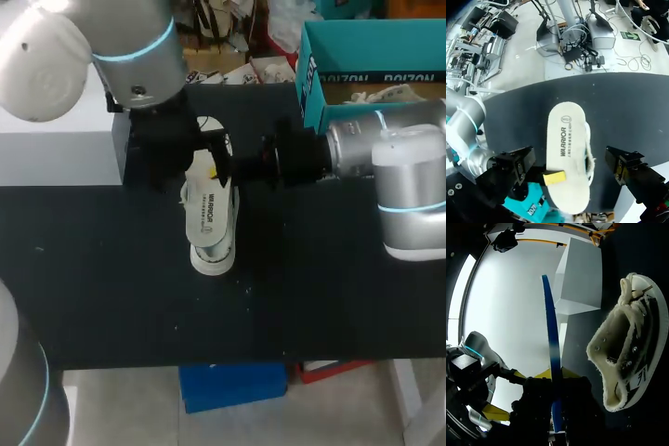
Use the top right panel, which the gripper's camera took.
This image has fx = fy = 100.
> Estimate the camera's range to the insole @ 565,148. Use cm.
around 15.8cm
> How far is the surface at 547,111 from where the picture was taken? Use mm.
around 341mm
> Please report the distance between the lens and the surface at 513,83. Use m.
around 1.316m
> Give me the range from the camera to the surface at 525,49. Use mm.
around 1245mm
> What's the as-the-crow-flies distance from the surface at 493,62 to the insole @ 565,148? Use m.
around 2.073m
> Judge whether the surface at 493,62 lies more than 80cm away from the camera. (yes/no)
yes
